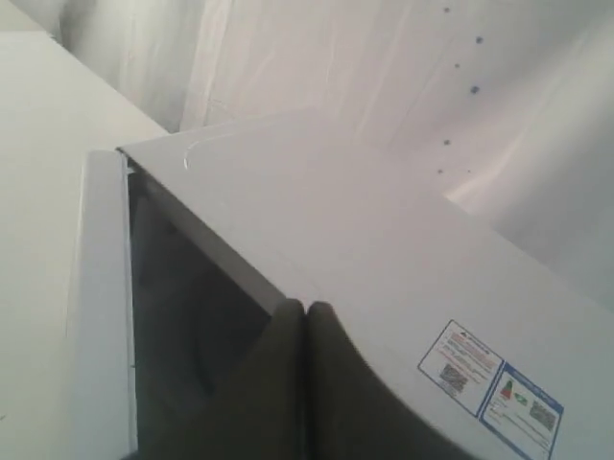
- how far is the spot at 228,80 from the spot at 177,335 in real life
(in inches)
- 19.4 in
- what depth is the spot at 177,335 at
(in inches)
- 20.4 in
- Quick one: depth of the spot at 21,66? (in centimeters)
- 95.0 cm
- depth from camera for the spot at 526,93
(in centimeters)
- 57.1 cm
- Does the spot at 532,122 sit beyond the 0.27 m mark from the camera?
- Yes
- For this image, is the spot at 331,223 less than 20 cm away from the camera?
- No
